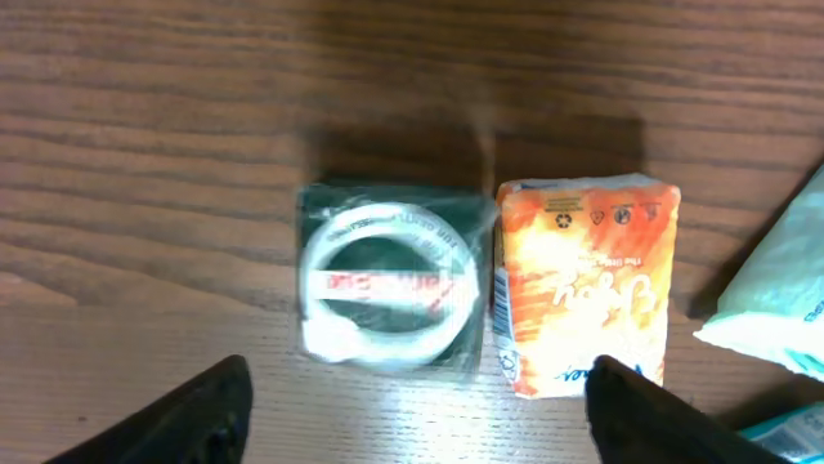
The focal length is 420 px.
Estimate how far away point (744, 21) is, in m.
0.14
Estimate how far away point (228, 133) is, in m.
0.15
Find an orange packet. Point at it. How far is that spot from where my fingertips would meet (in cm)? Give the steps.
Where the fingertips would meet: pixel (410, 381), depth ≈ 9.5 cm
Orange packet: pixel (585, 299), depth ≈ 13.0 cm
Ahead = object depth − fingertip depth = 13.0 − 9.5 = 3.5 cm
Right of the fingertips ≈ 5.4 cm
Down from the fingertips ≈ -1.3 cm
Straight-line distance = √(ahead² + right² + down²) = √(3.5² + 5.4² + (-1.3)²) = 6.6 cm
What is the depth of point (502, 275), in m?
0.14
